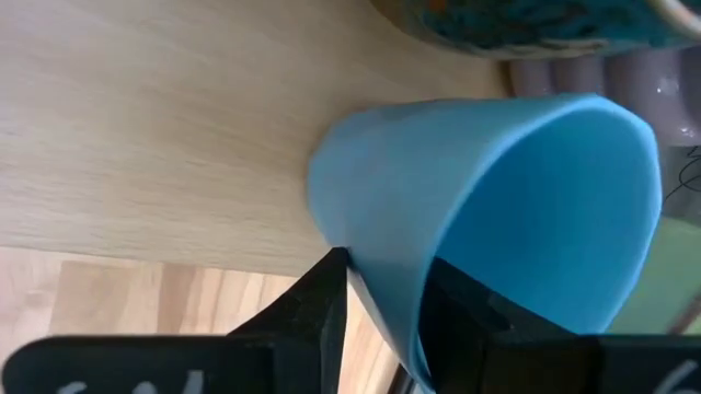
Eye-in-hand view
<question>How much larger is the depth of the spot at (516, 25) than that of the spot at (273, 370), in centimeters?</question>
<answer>4.6 cm</answer>
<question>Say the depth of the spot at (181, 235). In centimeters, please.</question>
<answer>15.2 cm</answer>
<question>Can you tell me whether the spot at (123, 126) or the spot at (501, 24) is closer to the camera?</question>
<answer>the spot at (501, 24)</answer>
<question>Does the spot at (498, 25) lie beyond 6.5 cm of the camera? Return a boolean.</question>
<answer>true</answer>
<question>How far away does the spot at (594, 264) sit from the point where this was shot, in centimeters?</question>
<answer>11.5 cm</answer>
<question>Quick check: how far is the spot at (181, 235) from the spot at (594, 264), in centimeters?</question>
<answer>15.7 cm</answer>
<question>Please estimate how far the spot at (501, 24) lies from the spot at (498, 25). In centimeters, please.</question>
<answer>0.1 cm</answer>
